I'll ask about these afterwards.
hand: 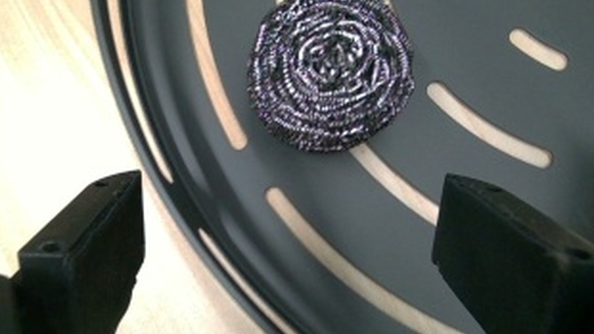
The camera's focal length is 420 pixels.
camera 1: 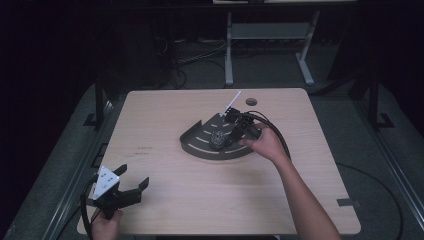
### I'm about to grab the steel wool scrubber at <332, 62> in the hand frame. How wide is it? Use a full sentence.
For the steel wool scrubber at <332, 62> in the hand frame, the width is 5.7 cm.

